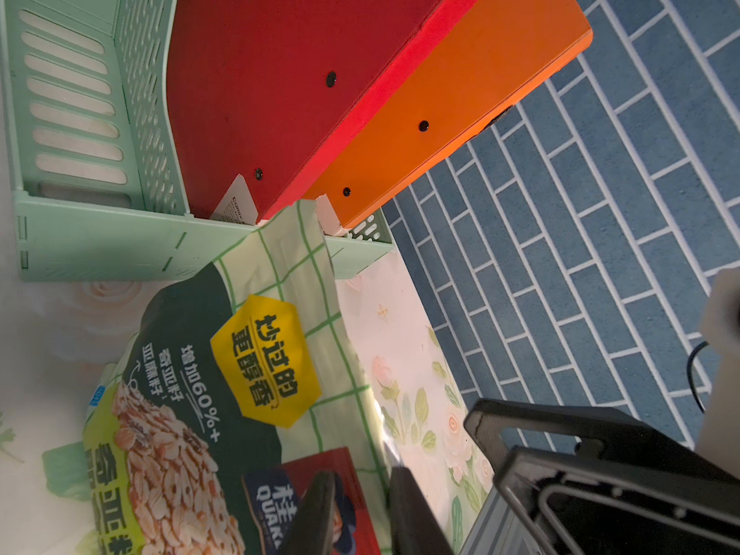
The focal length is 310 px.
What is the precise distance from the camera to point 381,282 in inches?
20.07

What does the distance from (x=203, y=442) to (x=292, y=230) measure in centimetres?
8.9

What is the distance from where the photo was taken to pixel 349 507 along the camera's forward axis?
0.083m

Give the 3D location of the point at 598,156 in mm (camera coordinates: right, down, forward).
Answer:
(316, -156, 450)

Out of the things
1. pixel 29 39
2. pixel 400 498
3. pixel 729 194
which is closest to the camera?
pixel 400 498

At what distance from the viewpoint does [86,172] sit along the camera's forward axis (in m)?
0.264

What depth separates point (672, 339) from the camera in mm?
420

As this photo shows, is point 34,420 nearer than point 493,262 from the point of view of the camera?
Yes

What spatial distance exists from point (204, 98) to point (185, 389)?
10.11 inches

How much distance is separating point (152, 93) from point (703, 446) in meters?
0.403

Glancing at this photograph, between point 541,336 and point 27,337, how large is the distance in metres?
0.605

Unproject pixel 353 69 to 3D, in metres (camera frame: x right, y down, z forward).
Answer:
(-0.010, -0.112, 0.186)

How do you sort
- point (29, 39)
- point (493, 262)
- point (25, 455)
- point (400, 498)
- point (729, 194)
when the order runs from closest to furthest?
point (400, 498) < point (25, 455) < point (29, 39) < point (729, 194) < point (493, 262)

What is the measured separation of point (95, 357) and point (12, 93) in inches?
8.45

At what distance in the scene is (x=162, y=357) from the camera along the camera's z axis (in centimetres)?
13.6

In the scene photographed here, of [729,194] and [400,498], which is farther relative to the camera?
[729,194]

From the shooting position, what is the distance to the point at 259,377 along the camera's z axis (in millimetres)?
111

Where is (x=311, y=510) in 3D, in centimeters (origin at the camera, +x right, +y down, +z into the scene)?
(-1.4, 5.1, 6.9)

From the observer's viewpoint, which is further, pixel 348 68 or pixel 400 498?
pixel 348 68

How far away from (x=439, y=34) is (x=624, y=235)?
42.2 cm

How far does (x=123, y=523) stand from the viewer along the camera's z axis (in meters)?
0.142

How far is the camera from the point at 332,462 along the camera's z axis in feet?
0.294

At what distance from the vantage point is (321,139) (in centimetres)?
20.7
